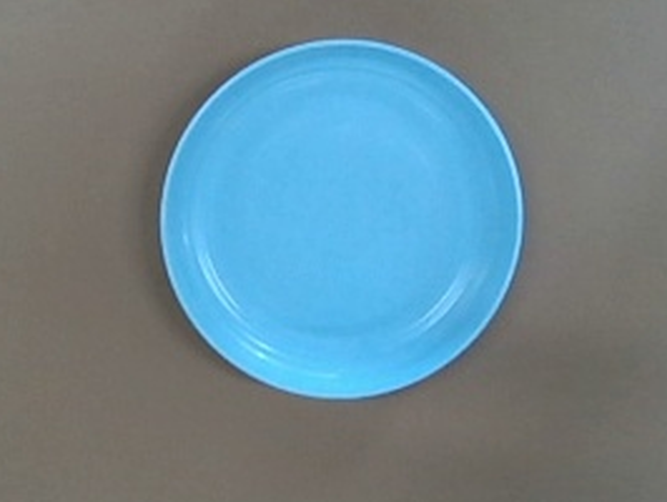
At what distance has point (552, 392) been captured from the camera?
58.4cm

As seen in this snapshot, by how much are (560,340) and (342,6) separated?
0.230 m

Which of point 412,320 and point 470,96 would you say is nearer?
point 470,96

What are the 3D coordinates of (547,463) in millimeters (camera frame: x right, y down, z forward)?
(127, 126, 592)

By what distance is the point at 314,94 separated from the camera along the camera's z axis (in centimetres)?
53.7

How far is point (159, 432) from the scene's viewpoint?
1.866 feet

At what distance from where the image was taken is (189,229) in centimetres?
53.9

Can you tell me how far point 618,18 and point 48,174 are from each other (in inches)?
12.97

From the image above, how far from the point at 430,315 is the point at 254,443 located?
0.420ft

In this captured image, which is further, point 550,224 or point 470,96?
point 550,224

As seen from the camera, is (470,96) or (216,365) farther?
(216,365)

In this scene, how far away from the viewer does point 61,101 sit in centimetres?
53.2

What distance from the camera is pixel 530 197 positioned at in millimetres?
564

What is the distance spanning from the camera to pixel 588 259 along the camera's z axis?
0.572 meters

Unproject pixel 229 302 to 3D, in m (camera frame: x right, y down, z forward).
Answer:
(-0.060, 0.029, 0.552)

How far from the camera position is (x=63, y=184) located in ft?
1.770

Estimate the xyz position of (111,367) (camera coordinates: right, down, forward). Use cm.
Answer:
(-13.0, 6.8, 56.0)

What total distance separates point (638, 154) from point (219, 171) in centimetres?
23.7

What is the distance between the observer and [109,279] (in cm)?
55.1

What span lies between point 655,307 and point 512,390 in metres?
0.095

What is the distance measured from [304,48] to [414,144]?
0.270ft
